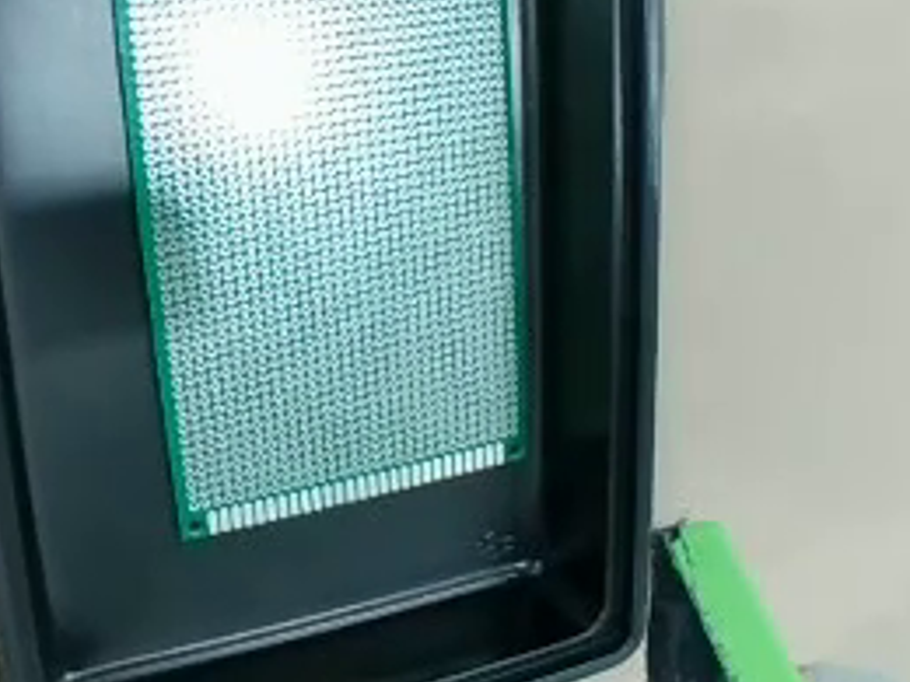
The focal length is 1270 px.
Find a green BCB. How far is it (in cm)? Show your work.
Position in the image: (323, 225)
Edges: (141, 251), (519, 204)
Span in the image = √((519 − 141)² + (251 − 204)²) = 381 px
True span ≈ 8.0 cm
Distance = focal length × true span ÷ span in the image = 1270 × 8.0 ÷ 381 = 26.7 cm
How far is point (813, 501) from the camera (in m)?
0.32
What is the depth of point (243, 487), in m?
0.26
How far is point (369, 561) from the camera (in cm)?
27.0
